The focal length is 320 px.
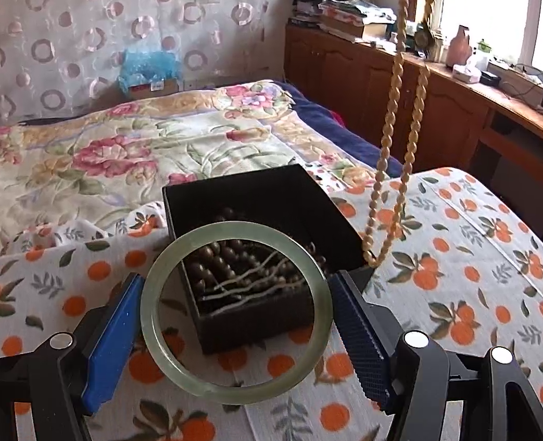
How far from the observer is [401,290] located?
26.6 cm

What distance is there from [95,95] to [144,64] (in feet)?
1.187

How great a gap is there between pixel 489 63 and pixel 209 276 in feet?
5.687

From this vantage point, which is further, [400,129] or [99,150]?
[400,129]

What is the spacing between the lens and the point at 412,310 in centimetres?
25.1

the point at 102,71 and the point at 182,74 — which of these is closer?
the point at 102,71

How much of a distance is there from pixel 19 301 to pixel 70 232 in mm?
345

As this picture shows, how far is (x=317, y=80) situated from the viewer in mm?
1900

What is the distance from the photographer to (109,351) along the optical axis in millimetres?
74

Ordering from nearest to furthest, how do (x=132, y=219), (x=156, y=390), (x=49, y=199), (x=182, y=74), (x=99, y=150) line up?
(x=156, y=390) → (x=132, y=219) → (x=49, y=199) → (x=99, y=150) → (x=182, y=74)

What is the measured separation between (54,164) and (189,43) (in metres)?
1.287

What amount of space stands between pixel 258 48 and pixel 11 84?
1.624 meters

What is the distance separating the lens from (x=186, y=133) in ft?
3.447

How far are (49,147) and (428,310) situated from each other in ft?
3.919

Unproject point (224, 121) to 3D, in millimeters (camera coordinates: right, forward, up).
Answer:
(-172, 1135, 365)

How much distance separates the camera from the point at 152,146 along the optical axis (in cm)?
96.6

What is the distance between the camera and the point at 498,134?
40.12 inches

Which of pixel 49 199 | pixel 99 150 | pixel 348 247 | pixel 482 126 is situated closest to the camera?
pixel 348 247

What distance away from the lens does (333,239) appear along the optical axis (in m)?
0.259

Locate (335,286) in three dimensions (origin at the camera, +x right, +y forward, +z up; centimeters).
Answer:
(2.2, 11.0, -2.3)

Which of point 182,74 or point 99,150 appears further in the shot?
point 182,74

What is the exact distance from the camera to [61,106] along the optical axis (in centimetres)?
154.0

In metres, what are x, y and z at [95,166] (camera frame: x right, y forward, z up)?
(-0.532, 0.858, 0.159)
